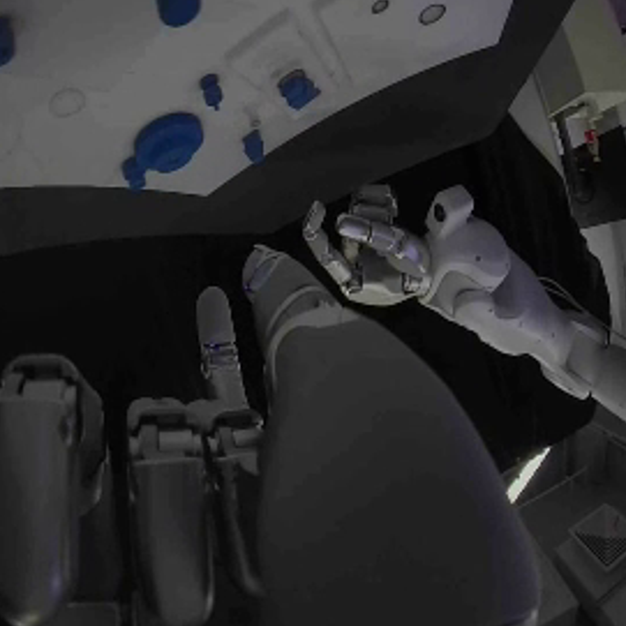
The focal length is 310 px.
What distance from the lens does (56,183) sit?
0.202 meters

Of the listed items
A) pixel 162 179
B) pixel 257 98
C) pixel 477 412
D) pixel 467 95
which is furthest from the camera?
pixel 477 412

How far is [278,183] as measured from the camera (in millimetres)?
502

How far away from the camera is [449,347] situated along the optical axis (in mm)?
1062

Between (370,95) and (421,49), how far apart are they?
84mm

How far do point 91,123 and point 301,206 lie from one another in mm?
564

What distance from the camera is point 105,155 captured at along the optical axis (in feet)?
0.701

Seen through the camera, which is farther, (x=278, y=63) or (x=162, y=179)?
(x=162, y=179)

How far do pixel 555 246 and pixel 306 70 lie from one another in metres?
1.438

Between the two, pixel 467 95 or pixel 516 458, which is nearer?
pixel 467 95

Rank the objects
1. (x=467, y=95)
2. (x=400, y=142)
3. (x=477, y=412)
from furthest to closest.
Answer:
(x=477, y=412) → (x=400, y=142) → (x=467, y=95)

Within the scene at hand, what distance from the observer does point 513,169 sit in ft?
3.753

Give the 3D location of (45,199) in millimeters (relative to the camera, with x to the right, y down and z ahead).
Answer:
(-239, -92, 211)

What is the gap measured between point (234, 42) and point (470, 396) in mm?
1188

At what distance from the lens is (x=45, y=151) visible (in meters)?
0.163

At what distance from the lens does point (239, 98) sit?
0.241m

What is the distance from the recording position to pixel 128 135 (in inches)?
8.24

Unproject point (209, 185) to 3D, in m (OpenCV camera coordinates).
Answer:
(-0.133, -0.136, 0.383)

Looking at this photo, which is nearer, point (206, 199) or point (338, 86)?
point (338, 86)

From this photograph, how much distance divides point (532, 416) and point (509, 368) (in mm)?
257

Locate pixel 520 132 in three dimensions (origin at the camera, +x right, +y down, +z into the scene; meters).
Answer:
(0.913, -0.662, 1.133)

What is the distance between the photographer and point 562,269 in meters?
1.150

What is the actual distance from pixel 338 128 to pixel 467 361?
948 mm
